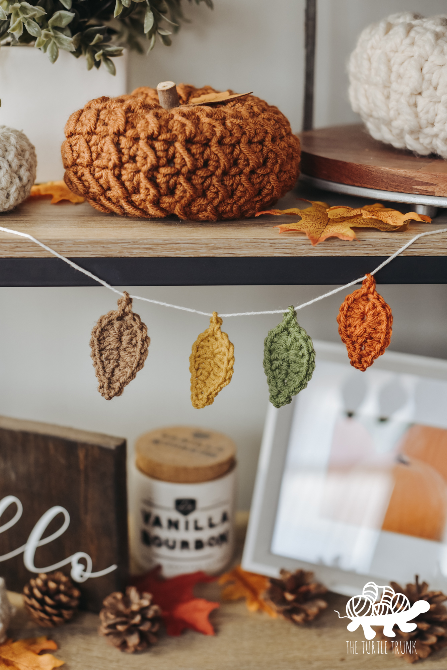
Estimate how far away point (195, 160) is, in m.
0.431
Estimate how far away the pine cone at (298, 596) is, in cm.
65.9
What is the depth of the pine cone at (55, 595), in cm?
63.4
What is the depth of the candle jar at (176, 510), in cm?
69.8
